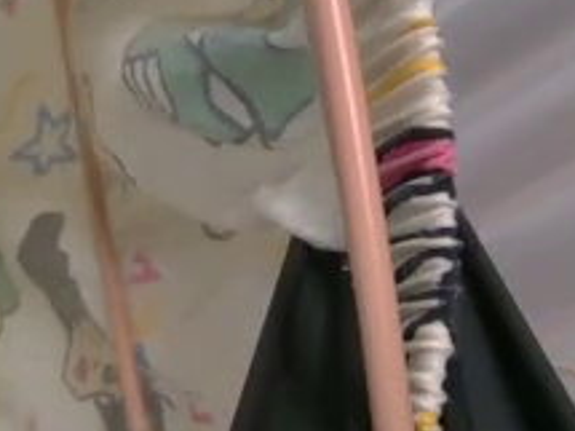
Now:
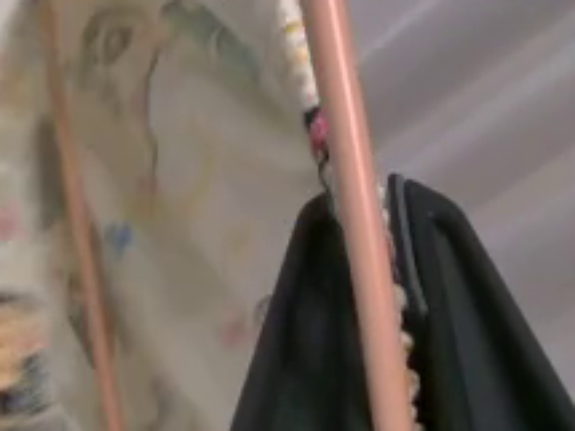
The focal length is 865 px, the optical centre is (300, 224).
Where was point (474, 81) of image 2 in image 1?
[561, 38]
